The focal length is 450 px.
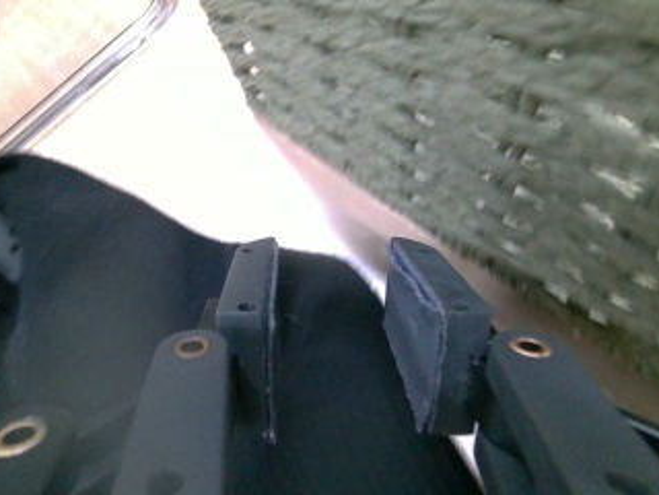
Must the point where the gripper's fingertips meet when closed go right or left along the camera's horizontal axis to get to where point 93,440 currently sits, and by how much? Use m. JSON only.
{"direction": "left", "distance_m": 0.031}

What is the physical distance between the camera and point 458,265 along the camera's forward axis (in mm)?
139

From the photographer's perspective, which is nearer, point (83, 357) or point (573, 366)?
point (573, 366)

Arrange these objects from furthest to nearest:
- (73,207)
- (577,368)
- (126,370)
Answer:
1. (73,207)
2. (126,370)
3. (577,368)

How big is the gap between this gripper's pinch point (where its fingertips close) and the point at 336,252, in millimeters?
38

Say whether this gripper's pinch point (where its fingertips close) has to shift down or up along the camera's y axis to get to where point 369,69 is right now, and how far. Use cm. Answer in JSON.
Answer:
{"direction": "up", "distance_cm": 5.0}

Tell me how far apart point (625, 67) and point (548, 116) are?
16 mm

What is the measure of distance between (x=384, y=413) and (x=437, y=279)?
0.036m

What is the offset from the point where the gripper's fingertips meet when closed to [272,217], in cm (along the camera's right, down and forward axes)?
(-2.0, -1.9, 4.9)

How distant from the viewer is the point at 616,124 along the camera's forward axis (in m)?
0.070

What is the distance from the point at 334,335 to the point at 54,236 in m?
0.114

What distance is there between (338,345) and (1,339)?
0.118m

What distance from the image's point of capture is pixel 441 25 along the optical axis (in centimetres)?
8.0

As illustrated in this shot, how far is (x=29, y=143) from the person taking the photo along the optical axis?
215mm

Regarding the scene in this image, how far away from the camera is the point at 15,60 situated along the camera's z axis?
25.2 centimetres

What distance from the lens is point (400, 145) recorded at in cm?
12.0

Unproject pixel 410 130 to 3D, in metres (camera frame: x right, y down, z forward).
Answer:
(0.020, -0.029, 0.112)

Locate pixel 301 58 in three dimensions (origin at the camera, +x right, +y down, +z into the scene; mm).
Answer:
(-8, -53, 125)

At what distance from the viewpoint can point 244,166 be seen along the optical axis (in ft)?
0.578

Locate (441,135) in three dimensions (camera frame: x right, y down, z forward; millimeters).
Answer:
(25, -25, 104)

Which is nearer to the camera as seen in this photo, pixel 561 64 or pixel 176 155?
pixel 561 64

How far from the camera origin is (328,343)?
0.117 m

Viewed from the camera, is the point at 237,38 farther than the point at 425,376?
Yes

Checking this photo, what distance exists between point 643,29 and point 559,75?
0.53 inches

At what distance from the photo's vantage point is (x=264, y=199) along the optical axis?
167 millimetres

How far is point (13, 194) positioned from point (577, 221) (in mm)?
192

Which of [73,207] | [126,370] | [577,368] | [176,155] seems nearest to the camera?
[577,368]
